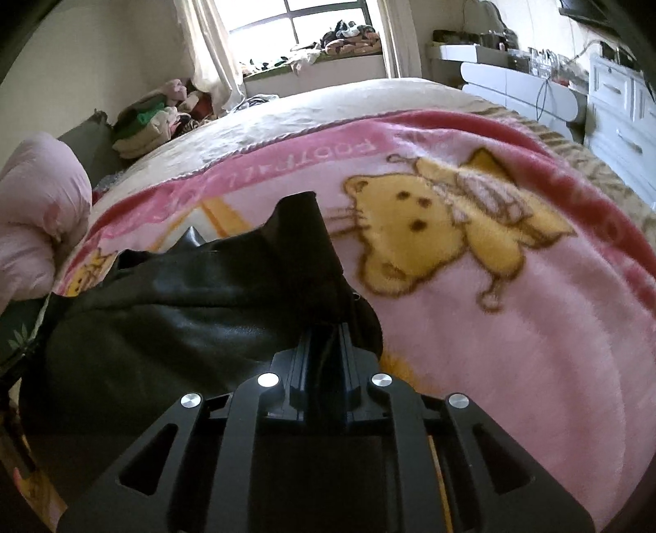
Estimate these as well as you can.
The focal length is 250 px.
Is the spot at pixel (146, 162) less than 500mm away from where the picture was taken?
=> No.
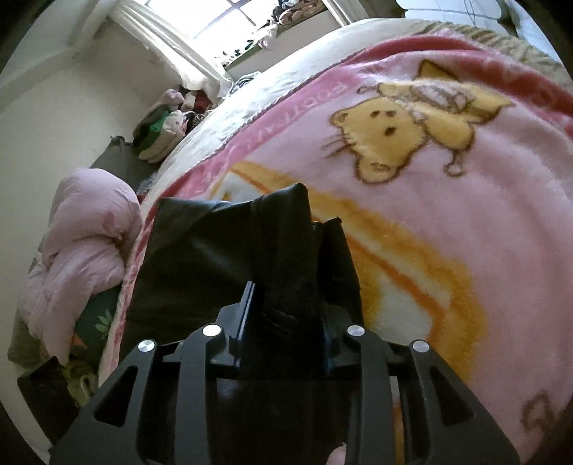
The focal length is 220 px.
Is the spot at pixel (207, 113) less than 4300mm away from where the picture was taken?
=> Yes.
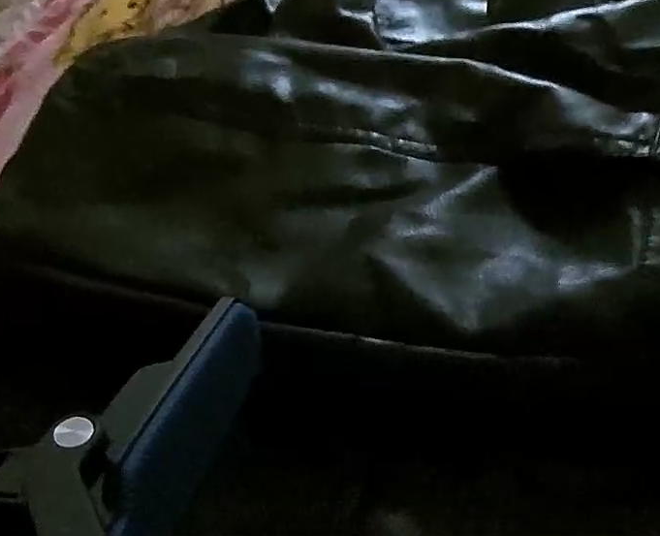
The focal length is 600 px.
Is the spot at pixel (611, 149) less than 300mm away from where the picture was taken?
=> Yes.
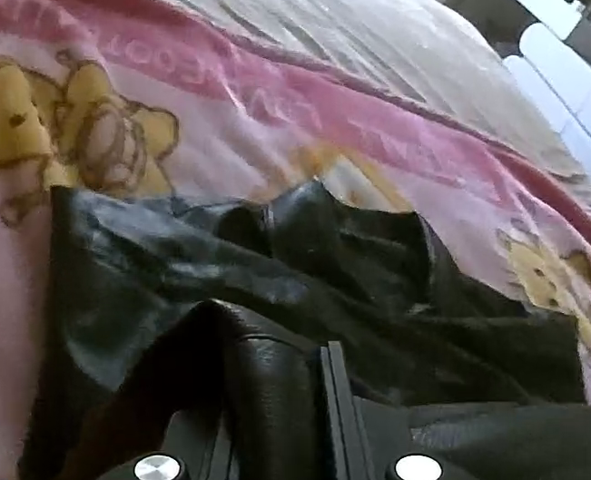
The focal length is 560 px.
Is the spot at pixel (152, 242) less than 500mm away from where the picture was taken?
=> Yes.
